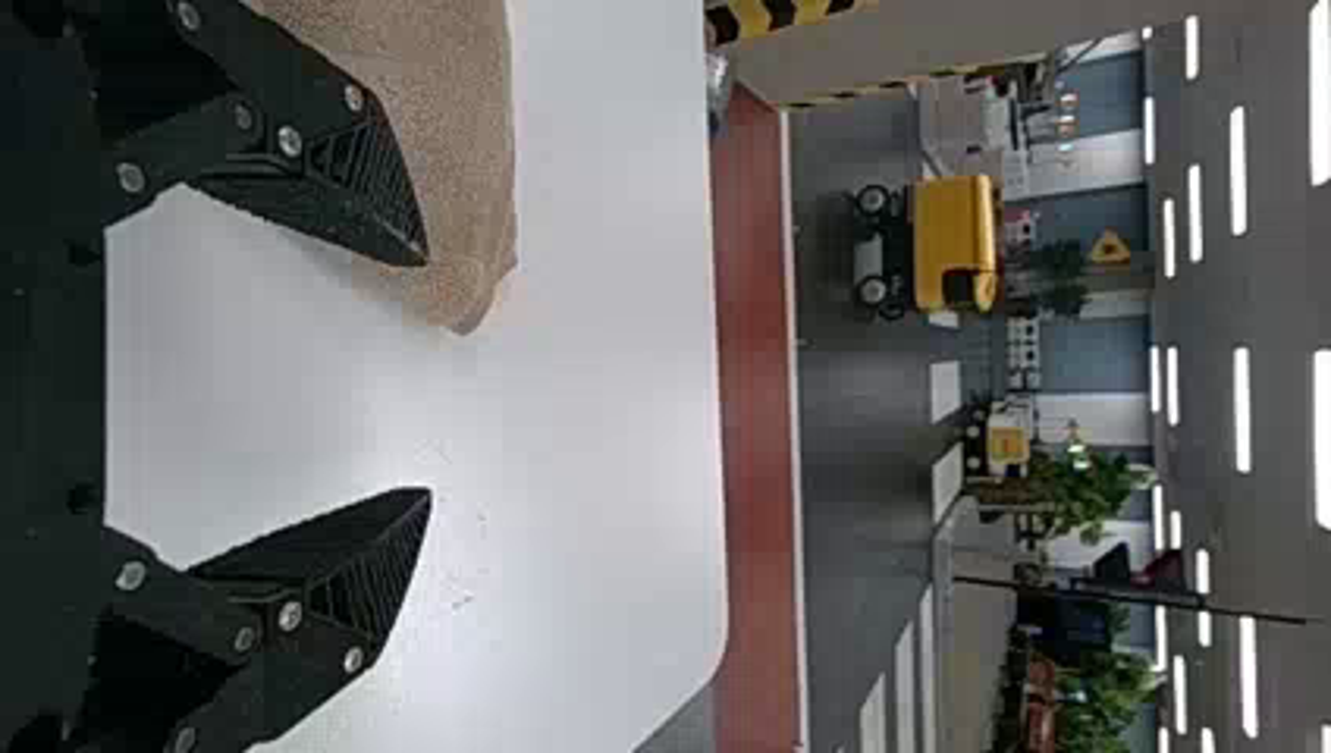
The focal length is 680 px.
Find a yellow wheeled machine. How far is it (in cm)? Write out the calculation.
Location: (927, 255)
Edges: (921, 182), (927, 310)
Size in the image = √((927 - 921)² + (310 - 182)²) = 128 px
Actual size ≈ 72.7 cm
Depth = focal length · actual size / size in the image = 680 · 72.7 / 128 = 386.2 cm
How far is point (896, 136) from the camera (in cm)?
531.8
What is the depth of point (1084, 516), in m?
7.804
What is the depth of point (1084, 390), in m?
13.429
